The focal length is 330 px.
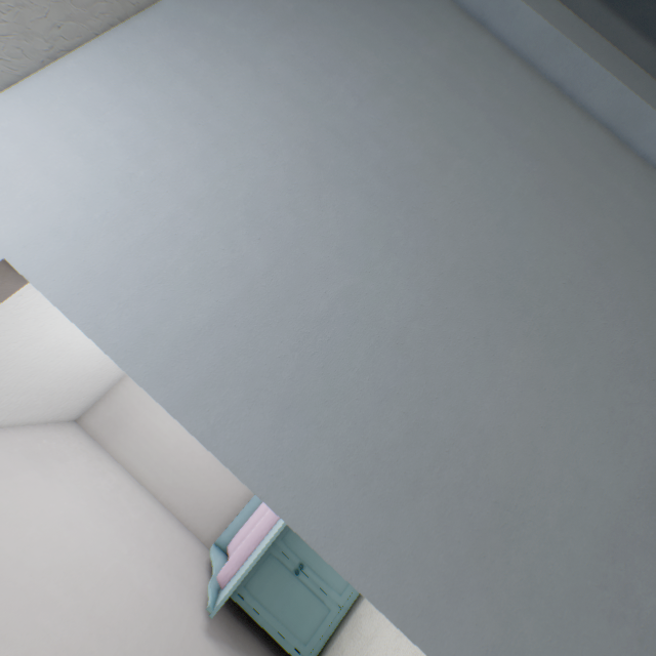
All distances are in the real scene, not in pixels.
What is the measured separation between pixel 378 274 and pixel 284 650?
2.83 meters

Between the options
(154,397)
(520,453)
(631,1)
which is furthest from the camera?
(631,1)

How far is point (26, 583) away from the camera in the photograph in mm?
1362

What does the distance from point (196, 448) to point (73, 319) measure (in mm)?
2315

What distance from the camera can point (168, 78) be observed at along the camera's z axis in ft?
3.29

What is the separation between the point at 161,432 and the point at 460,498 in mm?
2670

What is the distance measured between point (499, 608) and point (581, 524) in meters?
0.32

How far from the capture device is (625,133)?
3.93ft

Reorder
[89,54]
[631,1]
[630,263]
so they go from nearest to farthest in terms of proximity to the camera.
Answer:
[89,54] < [630,263] < [631,1]

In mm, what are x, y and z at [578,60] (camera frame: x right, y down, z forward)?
(872, -929, 1142)

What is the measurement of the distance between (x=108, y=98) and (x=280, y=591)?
276 centimetres

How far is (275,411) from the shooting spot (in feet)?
2.74

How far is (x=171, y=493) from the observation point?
2.71m

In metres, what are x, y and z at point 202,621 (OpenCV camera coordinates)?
(-0.75, 1.74, 1.95)

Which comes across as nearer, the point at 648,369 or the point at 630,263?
the point at 648,369

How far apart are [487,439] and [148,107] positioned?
1368mm

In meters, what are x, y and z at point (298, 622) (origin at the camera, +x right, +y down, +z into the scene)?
(-0.19, 1.96, 2.18)

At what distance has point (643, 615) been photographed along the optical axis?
86cm

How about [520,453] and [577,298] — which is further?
[577,298]

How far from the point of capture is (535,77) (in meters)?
1.23

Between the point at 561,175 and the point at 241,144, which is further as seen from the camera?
the point at 561,175

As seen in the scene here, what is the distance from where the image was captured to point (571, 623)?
83 cm

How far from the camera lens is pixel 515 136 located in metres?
1.15
